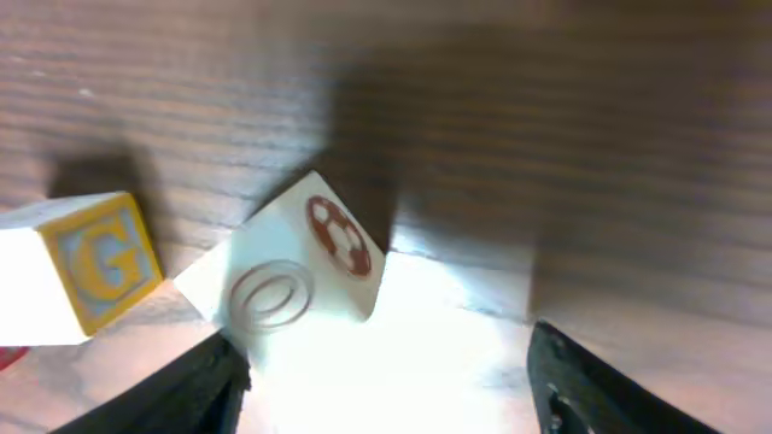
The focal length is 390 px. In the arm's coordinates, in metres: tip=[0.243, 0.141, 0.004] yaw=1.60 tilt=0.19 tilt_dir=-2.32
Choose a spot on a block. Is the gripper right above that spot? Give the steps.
Block: at (79, 264)
Going straight down, the gripper lands at: (390, 320)
Error right in the picture ~ -0.072 m
Error up in the picture ~ 0.022 m
Picture right, in the arm's axes = (cos(yaw), sin(yaw)) = (cos(1.60), sin(1.60)) = (-0.029, 1.000)
Picture up, in the arm's axes = (-sin(yaw), cos(yaw)) = (-1.000, -0.029)
Move = error right * picture right + error up * picture up = -0.072 * (-0.029, 1.000) + 0.022 * (-1.000, -0.029) = (-0.020, -0.073) m
Target = tip + move = (0.243, 0.141) + (-0.020, -0.073) = (0.223, 0.068) m
Distance to move = sqrt((-0.020)**2 + (-0.073)**2) = 0.076 m
Lined up (within 0.02 m)? 0.076 >= 0.02, so no
